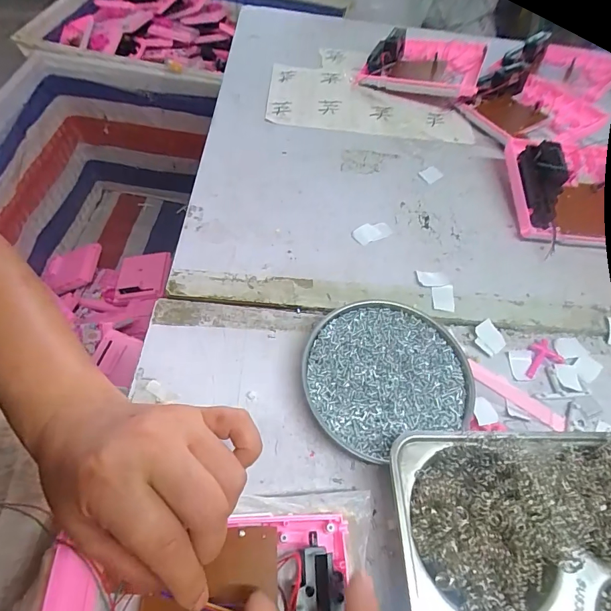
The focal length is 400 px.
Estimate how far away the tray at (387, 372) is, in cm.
33.0
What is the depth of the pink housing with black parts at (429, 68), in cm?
57.5
